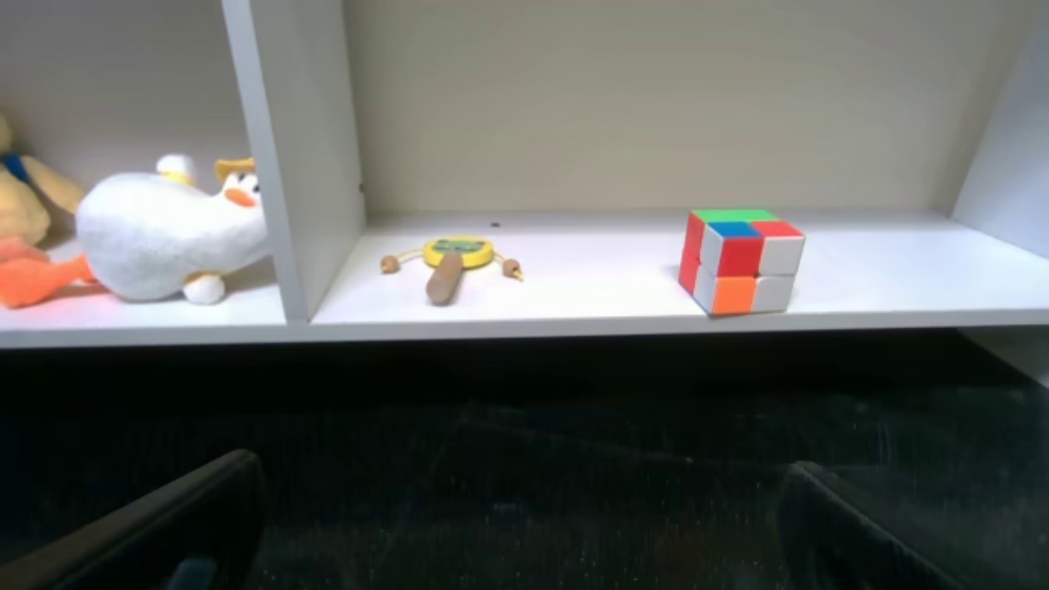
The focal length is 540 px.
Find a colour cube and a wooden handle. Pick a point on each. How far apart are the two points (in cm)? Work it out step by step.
Colour cube: pixel (741, 254), depth ~ 29.8 cm
Wooden handle: pixel (443, 284), depth ~ 33.4 cm
Difference in the image plane ~ 17.2 cm
Depth difference = 33.4 - 29.8 = 3.6 cm
Straight-line distance = sqrt(difference in the image plane**2 + depth difference**2) = sqrt(17.2**2 + 3.6**2) = 17.6 cm
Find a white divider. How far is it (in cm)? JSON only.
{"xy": [286, 31], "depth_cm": 28.5}
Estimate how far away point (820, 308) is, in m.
0.321
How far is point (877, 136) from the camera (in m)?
0.473
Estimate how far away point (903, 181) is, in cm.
49.2
